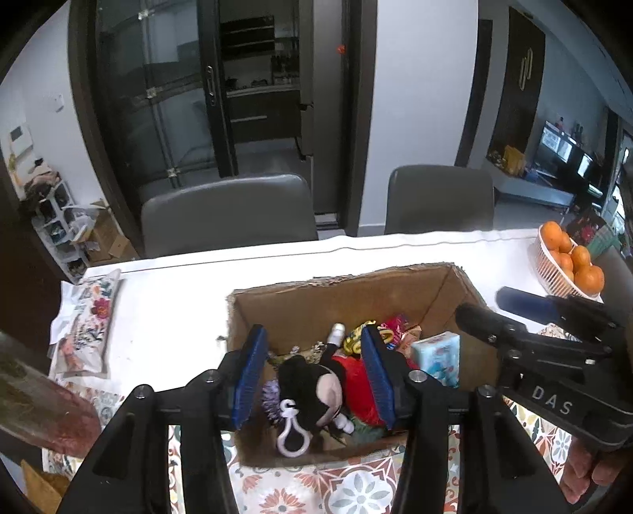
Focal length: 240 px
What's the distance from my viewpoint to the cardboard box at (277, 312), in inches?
Roughly 9.0in
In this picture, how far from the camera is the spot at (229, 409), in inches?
Roughly 2.7in
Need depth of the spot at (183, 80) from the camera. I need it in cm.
Roughly 79.2cm
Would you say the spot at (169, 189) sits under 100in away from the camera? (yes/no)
Yes
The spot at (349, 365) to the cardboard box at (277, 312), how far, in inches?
Roughly 3.6in
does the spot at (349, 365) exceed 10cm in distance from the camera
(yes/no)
Yes
